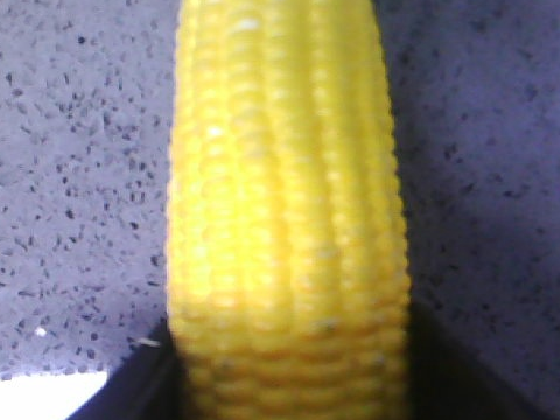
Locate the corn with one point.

(285,230)

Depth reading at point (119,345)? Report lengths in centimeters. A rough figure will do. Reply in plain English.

About 14 cm from the camera.

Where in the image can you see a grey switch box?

I can't find the grey switch box in this picture.

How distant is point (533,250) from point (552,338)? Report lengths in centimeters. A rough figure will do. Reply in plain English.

My estimate is 2 cm.

